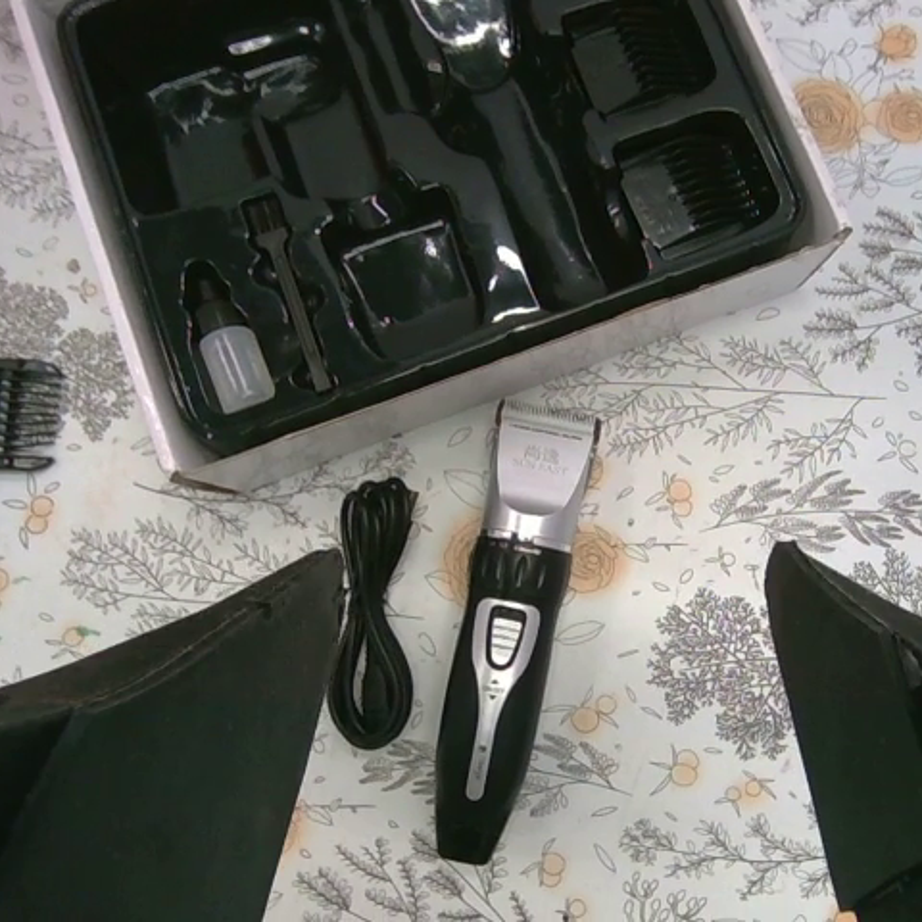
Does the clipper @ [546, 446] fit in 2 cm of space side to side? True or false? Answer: False
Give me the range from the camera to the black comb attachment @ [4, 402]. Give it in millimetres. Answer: Around 323 mm
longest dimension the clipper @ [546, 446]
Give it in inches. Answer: Around 7 in
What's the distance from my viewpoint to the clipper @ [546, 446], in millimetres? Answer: Around 307 mm
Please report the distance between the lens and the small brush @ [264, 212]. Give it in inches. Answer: Around 12 in
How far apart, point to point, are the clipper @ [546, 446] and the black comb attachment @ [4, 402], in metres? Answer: Around 0.24 m
